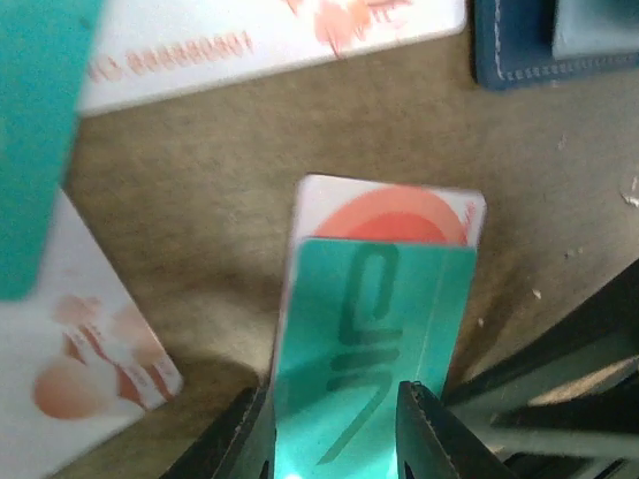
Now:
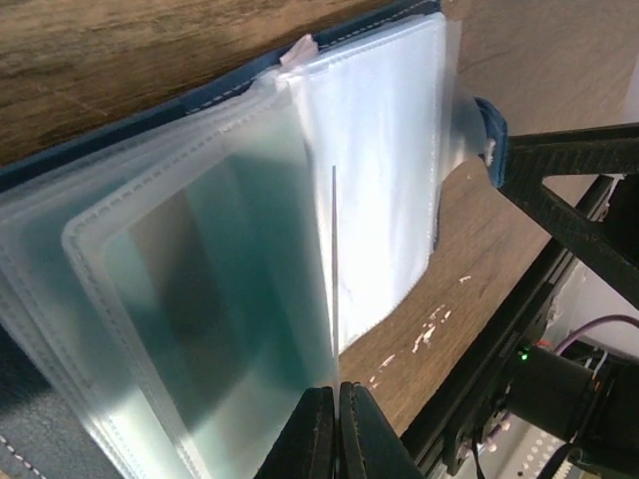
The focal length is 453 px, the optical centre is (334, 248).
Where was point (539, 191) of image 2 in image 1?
moved
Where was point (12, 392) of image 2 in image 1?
out of view
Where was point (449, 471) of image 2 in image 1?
out of view
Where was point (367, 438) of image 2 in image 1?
on the gripper
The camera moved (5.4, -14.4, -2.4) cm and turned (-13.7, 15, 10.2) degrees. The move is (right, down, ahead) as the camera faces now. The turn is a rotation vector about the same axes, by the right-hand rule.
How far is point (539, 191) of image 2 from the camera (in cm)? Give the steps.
In image 1: it moved, so can't triangulate
Depth ≈ 15.6 cm
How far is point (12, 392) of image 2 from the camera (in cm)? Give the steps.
In image 1: out of view, so can't triangulate
Depth ≈ 7.9 cm
